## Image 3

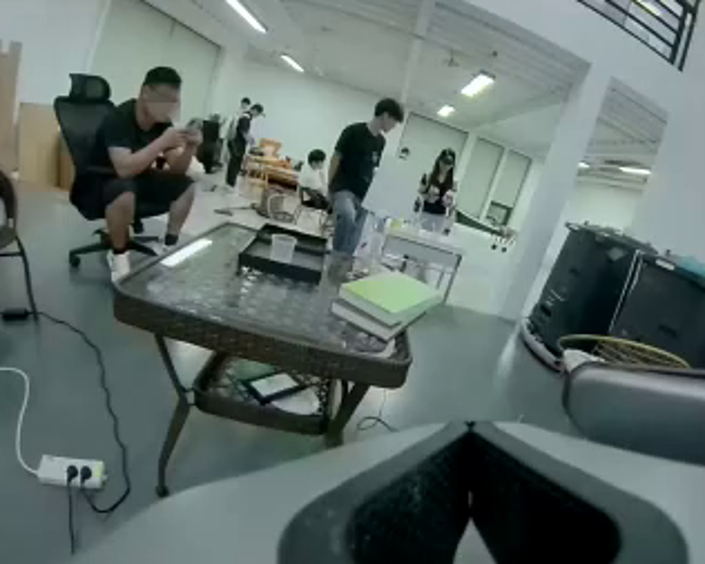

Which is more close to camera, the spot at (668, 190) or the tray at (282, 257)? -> the tray at (282, 257)
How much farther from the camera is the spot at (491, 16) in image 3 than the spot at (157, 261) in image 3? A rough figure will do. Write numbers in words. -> one hundred eighteen centimetres
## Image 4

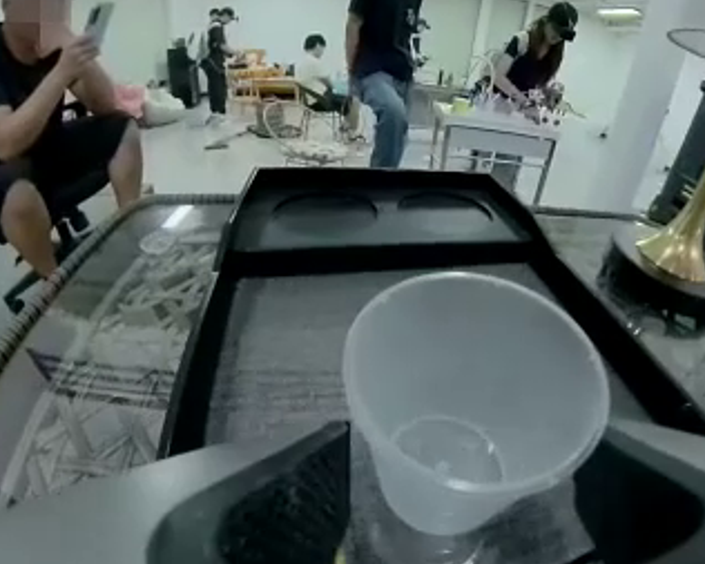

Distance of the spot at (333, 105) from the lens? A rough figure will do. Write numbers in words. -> three hundred twenty-one centimetres
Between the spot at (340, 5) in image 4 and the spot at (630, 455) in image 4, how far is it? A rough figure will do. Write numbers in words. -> six hundred eighteen centimetres
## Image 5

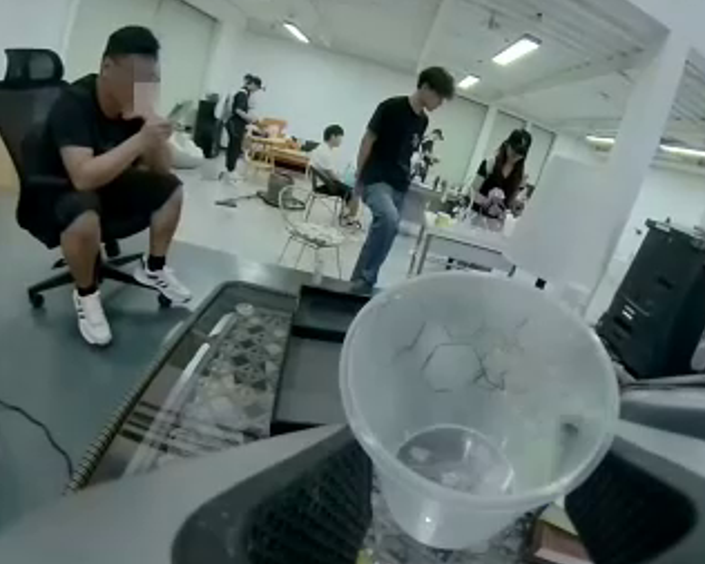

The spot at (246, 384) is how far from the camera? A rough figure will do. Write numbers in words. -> forty-four centimetres
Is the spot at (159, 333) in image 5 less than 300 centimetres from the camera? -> yes
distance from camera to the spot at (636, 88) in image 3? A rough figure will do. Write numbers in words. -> one hundred ninety centimetres
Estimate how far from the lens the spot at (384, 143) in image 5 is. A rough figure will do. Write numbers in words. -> two hundred centimetres
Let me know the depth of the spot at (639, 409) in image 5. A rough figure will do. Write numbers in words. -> eight centimetres
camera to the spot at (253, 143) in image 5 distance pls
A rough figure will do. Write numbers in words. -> five hundred twenty-eight centimetres
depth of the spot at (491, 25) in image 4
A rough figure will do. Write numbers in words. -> four hundred nineteen centimetres
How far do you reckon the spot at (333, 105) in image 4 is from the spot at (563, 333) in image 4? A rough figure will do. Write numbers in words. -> three hundred sixty-one centimetres
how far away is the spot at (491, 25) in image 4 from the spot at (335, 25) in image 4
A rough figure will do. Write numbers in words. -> two hundred forty-nine centimetres
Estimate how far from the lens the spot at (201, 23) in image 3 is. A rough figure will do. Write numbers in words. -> four hundred sixty-five centimetres
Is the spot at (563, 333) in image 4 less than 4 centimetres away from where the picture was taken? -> no
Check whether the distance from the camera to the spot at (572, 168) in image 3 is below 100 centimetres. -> no
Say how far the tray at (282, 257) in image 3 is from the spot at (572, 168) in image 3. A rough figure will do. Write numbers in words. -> two hundred forty-nine centimetres
